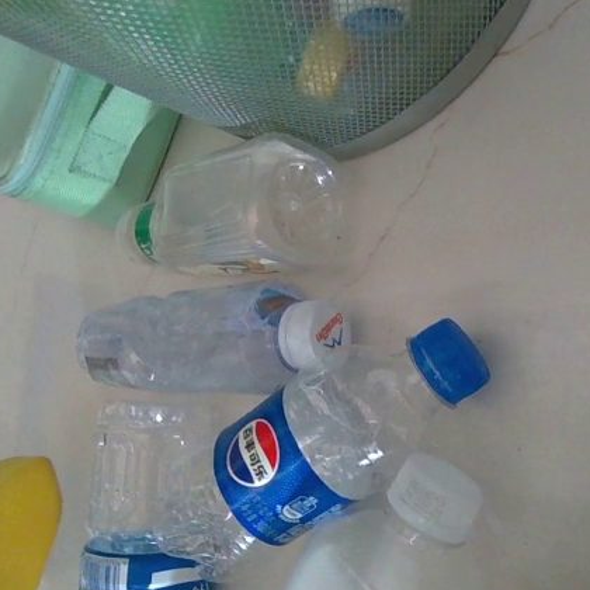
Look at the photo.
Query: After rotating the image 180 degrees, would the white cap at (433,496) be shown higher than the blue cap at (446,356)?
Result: yes
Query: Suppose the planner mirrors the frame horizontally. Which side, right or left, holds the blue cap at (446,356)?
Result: left
